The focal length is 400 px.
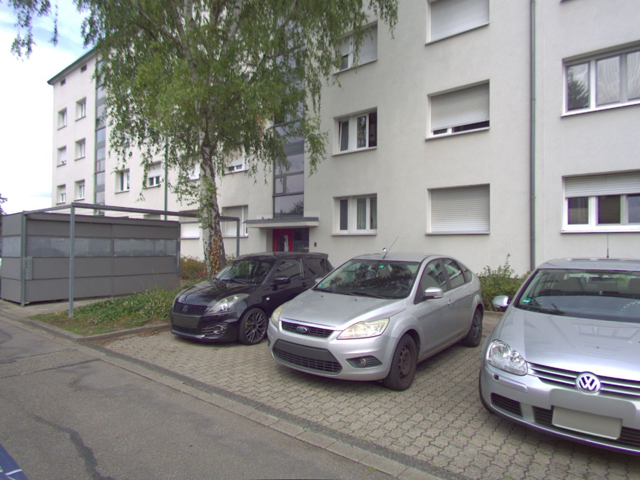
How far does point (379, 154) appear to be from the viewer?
42.3 ft

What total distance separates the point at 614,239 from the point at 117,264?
41.7ft

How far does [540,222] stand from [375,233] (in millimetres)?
4760

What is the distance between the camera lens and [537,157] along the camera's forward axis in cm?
1030

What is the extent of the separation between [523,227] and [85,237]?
458 inches

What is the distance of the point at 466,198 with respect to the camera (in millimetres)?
11600

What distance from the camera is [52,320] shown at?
7593mm

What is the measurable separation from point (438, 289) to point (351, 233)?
8.91m

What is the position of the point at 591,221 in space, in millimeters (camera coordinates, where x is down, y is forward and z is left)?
(-437, 9872, -6430)

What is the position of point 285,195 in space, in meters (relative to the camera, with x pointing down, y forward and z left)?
(-1.66, 15.30, 1.34)

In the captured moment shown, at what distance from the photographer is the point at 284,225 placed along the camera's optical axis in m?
14.3

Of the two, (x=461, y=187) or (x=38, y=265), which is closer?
(x=38, y=265)

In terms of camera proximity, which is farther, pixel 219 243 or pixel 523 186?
pixel 523 186

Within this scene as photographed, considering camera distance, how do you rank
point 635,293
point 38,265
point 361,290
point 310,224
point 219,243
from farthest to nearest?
point 310,224 > point 38,265 > point 219,243 > point 635,293 > point 361,290

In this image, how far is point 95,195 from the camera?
25.7m

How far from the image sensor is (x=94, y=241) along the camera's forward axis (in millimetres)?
10837

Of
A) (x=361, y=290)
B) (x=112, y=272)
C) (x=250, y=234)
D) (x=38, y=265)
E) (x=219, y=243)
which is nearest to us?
(x=361, y=290)

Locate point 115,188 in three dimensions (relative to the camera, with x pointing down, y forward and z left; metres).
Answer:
(-3.08, 23.72, 12.54)

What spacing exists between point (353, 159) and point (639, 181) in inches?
293

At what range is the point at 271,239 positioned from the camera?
1620 cm

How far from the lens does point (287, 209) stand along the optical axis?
672 inches

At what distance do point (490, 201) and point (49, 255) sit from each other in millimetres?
11810
